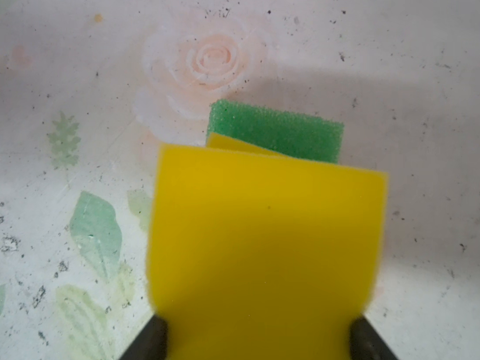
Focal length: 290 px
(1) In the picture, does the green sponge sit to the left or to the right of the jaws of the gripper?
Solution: right
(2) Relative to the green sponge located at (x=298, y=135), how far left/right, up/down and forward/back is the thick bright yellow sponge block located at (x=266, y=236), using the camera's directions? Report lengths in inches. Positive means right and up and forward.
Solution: -0.7, -1.2, -2.5
